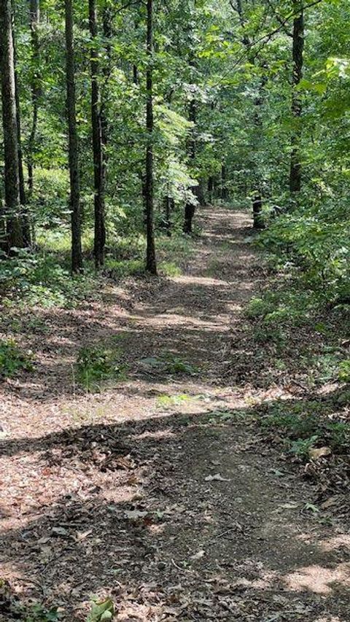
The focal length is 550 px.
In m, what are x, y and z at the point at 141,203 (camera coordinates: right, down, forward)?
(-1.56, -4.98, 25.22)

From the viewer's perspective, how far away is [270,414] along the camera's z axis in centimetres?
790

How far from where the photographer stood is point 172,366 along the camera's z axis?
33.8 ft

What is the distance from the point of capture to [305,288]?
16.3 meters

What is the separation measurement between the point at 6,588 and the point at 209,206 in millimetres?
45750

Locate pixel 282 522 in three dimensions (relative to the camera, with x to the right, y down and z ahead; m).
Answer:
(1.06, 2.09, 5.41)

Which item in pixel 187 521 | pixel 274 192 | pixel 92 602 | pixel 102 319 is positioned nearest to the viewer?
pixel 92 602

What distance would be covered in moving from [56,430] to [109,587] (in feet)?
10.7

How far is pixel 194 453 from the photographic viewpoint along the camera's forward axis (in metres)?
6.87

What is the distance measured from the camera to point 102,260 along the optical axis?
18812 mm

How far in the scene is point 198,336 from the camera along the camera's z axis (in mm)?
12906

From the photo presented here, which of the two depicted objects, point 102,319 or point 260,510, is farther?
point 102,319

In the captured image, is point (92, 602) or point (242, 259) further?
point (242, 259)

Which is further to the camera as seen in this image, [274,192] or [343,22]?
[274,192]

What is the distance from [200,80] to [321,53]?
499 centimetres

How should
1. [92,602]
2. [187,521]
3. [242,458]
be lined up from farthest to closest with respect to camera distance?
[242,458], [187,521], [92,602]

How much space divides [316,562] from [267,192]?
2305 cm

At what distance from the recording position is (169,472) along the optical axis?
644 cm

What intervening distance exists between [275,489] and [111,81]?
14683mm

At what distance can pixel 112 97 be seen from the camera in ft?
57.8

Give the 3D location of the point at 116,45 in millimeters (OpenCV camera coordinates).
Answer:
(-1580, -7144, 14719)

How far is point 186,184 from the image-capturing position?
2248 cm

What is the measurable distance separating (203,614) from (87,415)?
416 centimetres
